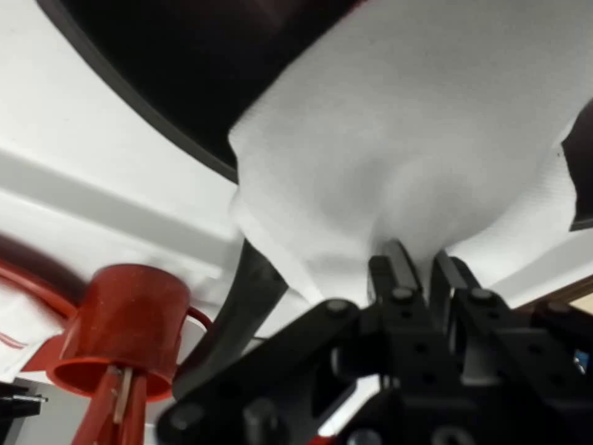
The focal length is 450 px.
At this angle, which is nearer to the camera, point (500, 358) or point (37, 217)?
point (500, 358)

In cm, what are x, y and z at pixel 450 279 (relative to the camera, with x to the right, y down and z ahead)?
(4.7, 1.7, 13.5)

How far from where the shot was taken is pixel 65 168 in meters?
0.280

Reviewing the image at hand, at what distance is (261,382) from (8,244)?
0.323 metres

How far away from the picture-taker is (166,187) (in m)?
0.290

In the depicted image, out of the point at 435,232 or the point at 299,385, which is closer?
the point at 299,385

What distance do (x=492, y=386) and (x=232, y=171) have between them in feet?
0.420

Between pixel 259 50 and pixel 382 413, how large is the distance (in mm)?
160

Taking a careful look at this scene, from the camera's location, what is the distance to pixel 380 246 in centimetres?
16.1

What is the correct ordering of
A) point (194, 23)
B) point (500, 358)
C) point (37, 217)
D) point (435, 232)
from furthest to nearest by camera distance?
1. point (37, 217)
2. point (194, 23)
3. point (435, 232)
4. point (500, 358)

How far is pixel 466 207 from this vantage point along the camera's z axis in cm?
14.9

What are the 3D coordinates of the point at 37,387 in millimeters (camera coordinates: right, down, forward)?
(-663, 425, 1222)

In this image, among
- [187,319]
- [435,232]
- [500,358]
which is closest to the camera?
[500,358]

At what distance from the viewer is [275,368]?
0.099 m

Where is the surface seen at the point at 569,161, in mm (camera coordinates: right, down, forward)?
(136, -30, 216)

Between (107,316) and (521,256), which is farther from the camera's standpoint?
(107,316)

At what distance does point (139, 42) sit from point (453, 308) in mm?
143

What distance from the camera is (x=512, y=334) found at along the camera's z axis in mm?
100

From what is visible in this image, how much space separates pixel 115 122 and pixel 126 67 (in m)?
0.092

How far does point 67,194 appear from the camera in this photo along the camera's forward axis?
0.285 meters

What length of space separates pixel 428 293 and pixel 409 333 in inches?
1.64

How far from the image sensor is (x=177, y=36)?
0.181 metres

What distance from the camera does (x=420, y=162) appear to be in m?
0.150
